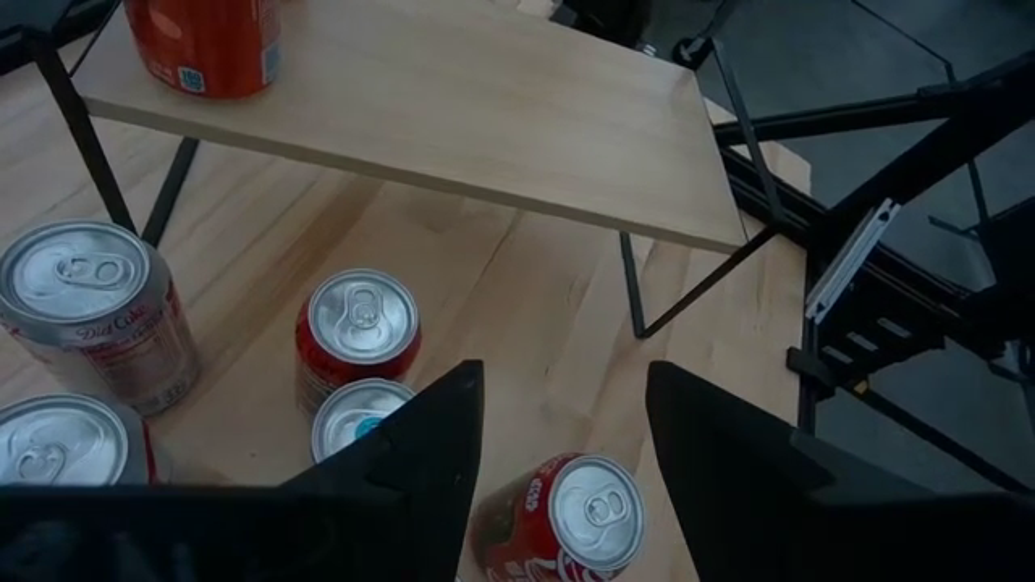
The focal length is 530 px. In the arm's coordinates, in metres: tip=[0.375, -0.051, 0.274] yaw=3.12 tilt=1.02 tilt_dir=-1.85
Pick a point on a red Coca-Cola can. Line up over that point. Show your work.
Red Coca-Cola can: at (358, 328)
Spot straight below the gripper: (368, 571)
Gap right in the image ≈ -0.039 m
Gap up in the image ≈ 0.091 m
Image right, in the arm's axes = (cos(yaw), sin(yaw)) = (cos(3.12), sin(3.12)) = (-1.000, 0.022)
Image up, in the arm's axes = (-sin(yaw), cos(yaw)) = (-0.022, -1.000)
Move = gap right · image right + gap up · image up = -0.039 · (-1.000, 0.022) + 0.091 · (-0.022, -1.000) = (0.037, -0.092) m
Goal = tip + move = (0.375, -0.051) + (0.037, -0.092) = (0.412, -0.143) m
Distance to move = √(0.037² + (-0.092)²) = 0.099 m
Lined up before moving (within 0.02 m)? 0.099 ≥ 0.02, so no
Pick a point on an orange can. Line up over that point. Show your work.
Orange can: at (206, 39)
Spot straight below the gripper: (368, 571)
Gap right in the image ≈ -0.137 m
Gap up in the image ≈ 0.197 m
Image right, in the arm's axes = (cos(yaw), sin(yaw)) = (cos(3.12), sin(3.12)) = (-1.000, 0.022)
Image up, in the arm's axes = (-sin(yaw), cos(yaw)) = (-0.022, -1.000)
Move = gap right · image right + gap up · image up = -0.137 · (-1.000, 0.022) + 0.197 · (-0.022, -1.000) = (0.133, -0.200) m
Goal = tip + move = (0.375, -0.051) + (0.133, -0.200) = (0.508, -0.251) m
Distance to move = √(0.133² + (-0.200)²) = 0.240 m
Lined up before moving (within 0.02 m)? 0.240 ≥ 0.02, so no
